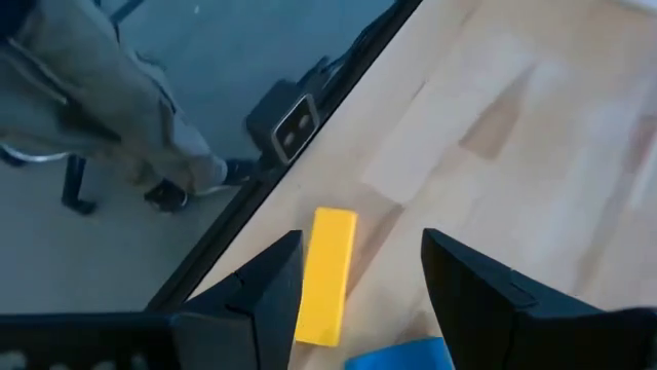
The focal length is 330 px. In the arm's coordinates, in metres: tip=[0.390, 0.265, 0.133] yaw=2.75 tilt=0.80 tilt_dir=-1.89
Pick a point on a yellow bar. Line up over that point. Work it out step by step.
Yellow bar: pixel (324, 274)
Going straight down, the gripper lands at: (364, 294)
Offset right in the image: about -0.025 m
Offset up in the image: about 0.011 m
Image right, in the arm's axes = (cos(yaw), sin(yaw)) = (cos(2.75), sin(2.75)) = (-0.924, 0.382)
Image up, in the arm's axes = (-sin(yaw), cos(yaw)) = (-0.382, -0.924)
Move = offset right * image right + offset up * image up = -0.025 * (-0.924, 0.382) + 0.011 * (-0.382, -0.924) = (0.019, -0.020) m
Goal = tip + move = (0.390, 0.265) + (0.019, -0.020) = (0.409, 0.245) m
Distance to move = sqrt(0.019^2 + (-0.020)^2) = 0.028 m
Lined up before the move (within 0.02 m)? 0.028 >= 0.02, so no
